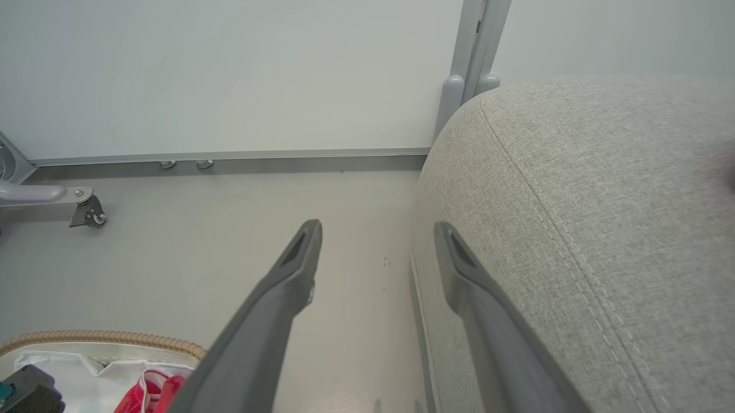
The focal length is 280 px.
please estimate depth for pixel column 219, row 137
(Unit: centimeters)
About 58.7 centimeters from the camera.

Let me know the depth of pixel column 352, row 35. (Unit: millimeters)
It's about 459 millimeters away.

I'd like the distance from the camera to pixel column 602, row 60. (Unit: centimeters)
Close to 49.8 centimeters.

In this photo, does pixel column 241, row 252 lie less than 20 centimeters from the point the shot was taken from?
no

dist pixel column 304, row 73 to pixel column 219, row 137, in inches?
Looks like 9.3 inches.

